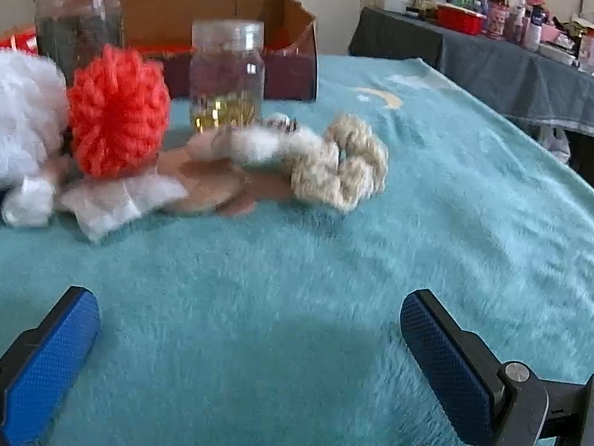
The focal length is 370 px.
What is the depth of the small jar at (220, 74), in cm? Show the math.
True size ≈ 4.2 cm
Edges: (189, 75), (264, 74)
Size in pixels = √((264 − 189)² + (75 − 74)²) = 75 px
Depth = focal length × true size / size in pixels = 370 × 4.2 / 75 = 20.7 cm
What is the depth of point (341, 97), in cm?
32.9
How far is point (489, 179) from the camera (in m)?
0.202
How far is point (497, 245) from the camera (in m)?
0.147
